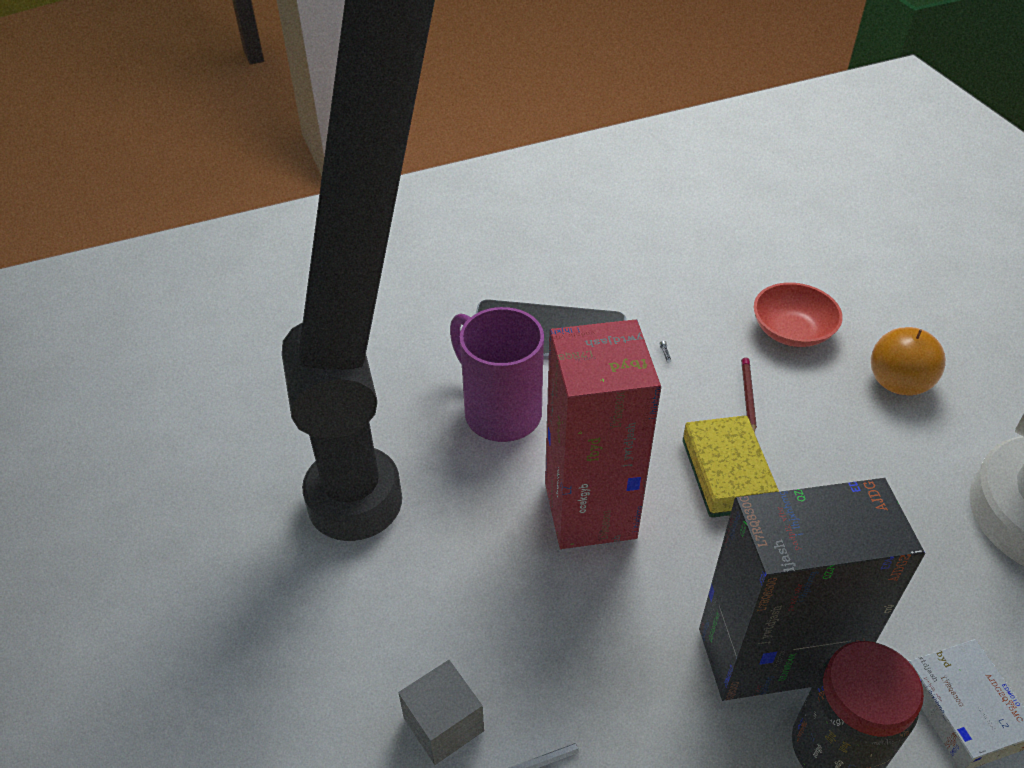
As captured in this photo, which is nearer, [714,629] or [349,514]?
[714,629]

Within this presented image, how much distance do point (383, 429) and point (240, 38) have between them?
248.1 cm

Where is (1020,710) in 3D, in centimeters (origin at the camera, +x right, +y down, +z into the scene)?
(35.9, 23.1, 67.2)

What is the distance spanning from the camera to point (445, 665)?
67.8cm

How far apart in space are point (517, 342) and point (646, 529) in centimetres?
20.6

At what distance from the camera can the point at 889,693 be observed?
59.7 cm

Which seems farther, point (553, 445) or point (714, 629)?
point (553, 445)

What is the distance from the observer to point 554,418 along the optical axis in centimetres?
73.3

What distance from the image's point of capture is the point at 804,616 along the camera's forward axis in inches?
24.55

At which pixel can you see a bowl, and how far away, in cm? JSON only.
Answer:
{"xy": [797, 314], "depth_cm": 98.3}

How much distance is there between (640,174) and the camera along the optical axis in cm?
116.2

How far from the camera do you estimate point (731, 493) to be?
2.627 feet

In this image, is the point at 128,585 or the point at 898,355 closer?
the point at 128,585

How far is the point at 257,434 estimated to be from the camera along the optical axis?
34.73 inches

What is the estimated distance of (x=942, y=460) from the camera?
856 mm

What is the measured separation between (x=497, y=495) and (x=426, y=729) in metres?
0.236

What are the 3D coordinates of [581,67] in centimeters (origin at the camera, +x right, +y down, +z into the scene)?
(20.7, -94.3, 283.6)

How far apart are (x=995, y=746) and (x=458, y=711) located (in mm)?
370

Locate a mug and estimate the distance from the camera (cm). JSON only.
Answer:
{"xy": [500, 387], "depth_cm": 82.1}
